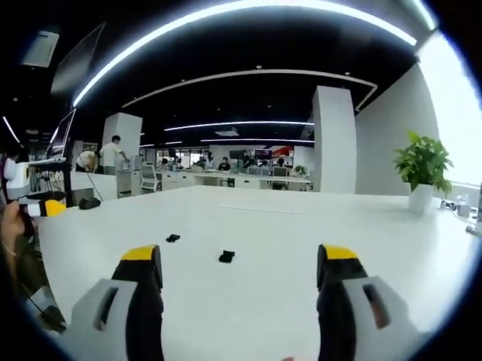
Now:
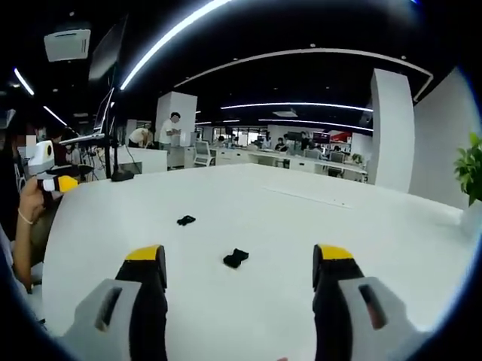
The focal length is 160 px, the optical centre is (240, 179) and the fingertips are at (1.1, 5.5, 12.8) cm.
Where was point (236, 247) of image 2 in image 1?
[224, 249]
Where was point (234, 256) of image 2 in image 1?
[225, 255]
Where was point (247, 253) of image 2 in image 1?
[233, 252]
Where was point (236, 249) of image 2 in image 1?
[224, 250]
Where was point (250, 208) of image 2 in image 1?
[218, 224]
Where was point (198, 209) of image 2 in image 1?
[176, 228]
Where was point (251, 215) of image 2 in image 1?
[221, 228]
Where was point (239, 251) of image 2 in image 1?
[227, 252]
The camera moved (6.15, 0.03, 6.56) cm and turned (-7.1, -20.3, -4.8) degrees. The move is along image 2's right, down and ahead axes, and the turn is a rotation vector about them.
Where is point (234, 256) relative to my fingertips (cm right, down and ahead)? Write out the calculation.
Match in image 1: (225, 255)
Lens distortion: small
Without the rotation = (225, 255) rotated by (7.1, 20.3, 4.8) degrees = (277, 234)
Parallax in x = 277 - 234 = 43 px
Pixels from centre = 277 - 240 = 37 px
Depth = (focal length * move right - pixels from centre * move ahead) / parallax = (160 * 6.15 - 37 * 6.56) / 43 = (984 - 242.72) / 43 = 741.28 / 43 = 17.2 cm
Right of the camera ≈ -0.7 cm
Down from the camera ≈ 9.0 cm
Offset = (right, down, depth) - fingertips = (-0.7, 9.0, 17.2) - (1.1, 5.5, 12.8) = (-1.8, 3.5, 4.4) cm
Between the fingers? no
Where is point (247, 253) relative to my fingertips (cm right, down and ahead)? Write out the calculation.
Match in image 1: (233, 252)
Lens distortion: small
Without the rotation = (233, 252) rotated by (7.1, 20.3, 4.8) degrees = (285, 233)
Parallax in x = 285 - 247 = 38 px
Pixels from centre = 285 - 240 = 45 px
Depth = (focal length * move right - pixels from centre * move ahead) / parallax = (160 * 6.15 - 45 * 6.56) / 38 = (984 - 295.2) / 38 = 688.8 / 38 = 18.1 cm
Right of the camera ≈ 0.8 cm
Down from the camera ≈ 9.2 cm
Offset = (right, down, depth) - fingertips = (0.8, 9.2, 18.1) - (1.1, 5.5, 12.8) = (-0.3, 3.7, 5.3) cm
Between the fingers? no
